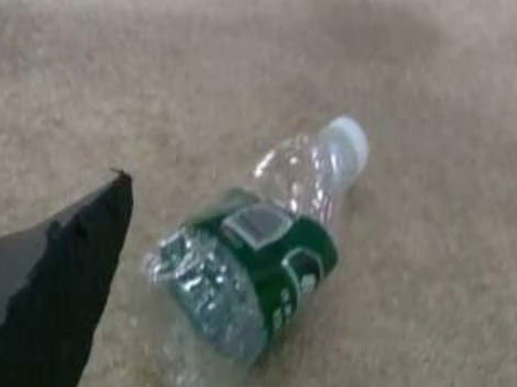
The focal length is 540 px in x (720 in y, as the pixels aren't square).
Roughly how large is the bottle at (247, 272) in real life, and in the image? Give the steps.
True span ≈ 13.4 cm
Opposite edges: (148, 353), (345, 192)
Span in pixels = √((345 − 148)² + (353 − 192)²) = 254 px
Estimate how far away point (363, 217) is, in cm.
36.0
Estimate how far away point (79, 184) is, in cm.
34.6
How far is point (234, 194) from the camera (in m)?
0.286
